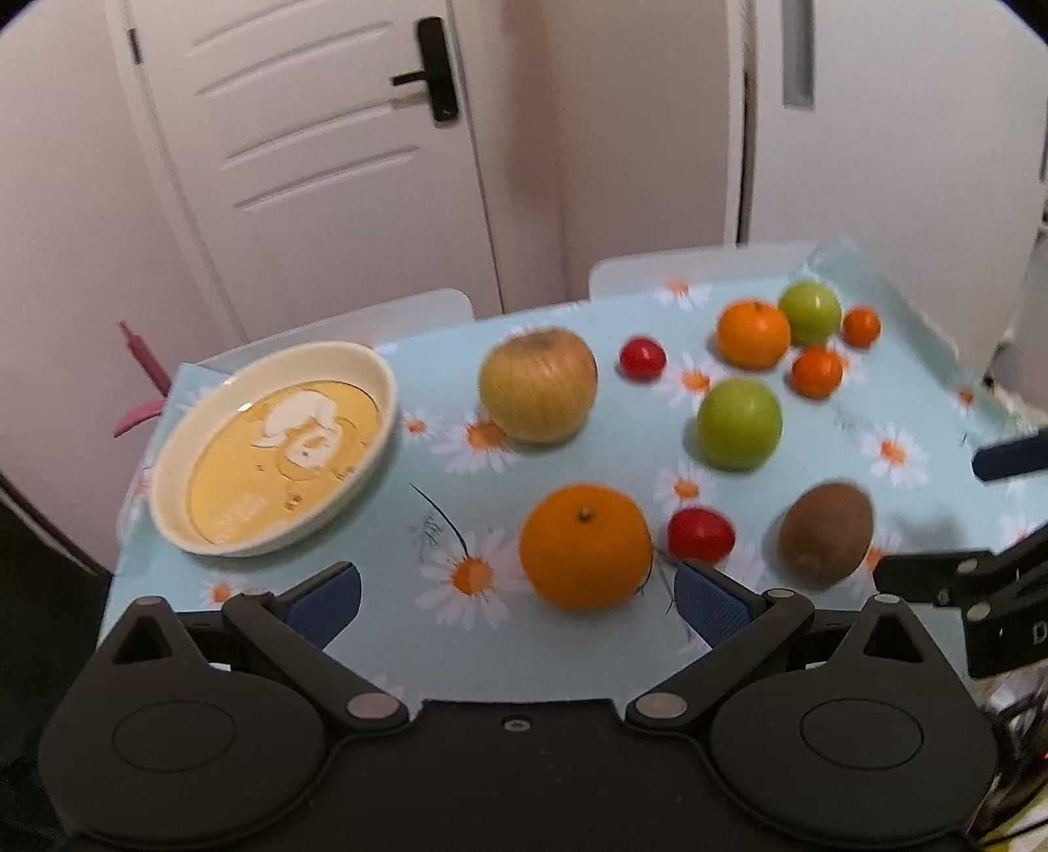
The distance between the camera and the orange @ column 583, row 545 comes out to twenty-one centimetres.
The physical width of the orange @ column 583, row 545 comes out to six centimetres.
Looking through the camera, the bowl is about thirty-four centimetres away.
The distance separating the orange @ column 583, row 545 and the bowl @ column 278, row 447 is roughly twenty-five centimetres.
